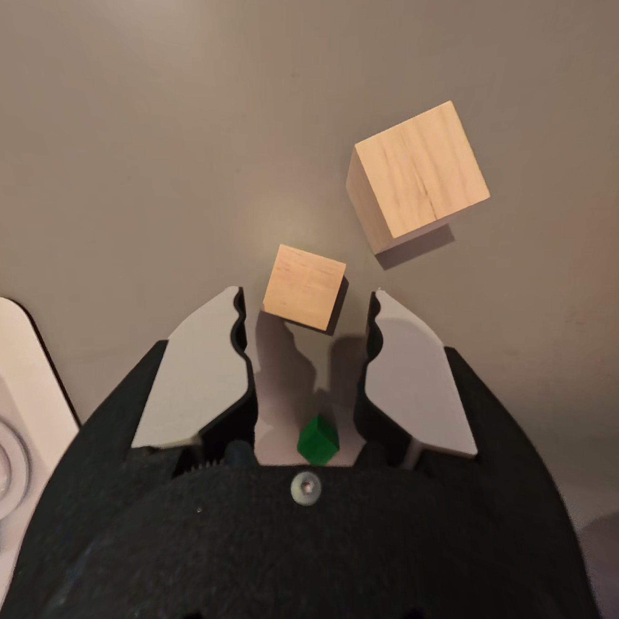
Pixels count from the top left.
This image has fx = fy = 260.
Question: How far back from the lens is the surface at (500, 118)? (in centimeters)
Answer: about 17.1 cm

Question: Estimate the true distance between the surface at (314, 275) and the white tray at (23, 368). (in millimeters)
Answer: about 229 mm

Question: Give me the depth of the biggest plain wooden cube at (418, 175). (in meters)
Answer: about 0.128 m

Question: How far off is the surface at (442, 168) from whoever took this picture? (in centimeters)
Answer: about 12.7 cm

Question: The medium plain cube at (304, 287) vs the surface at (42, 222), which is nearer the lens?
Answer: the medium plain cube at (304, 287)

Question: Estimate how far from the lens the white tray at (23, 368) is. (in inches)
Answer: about 7.6 in

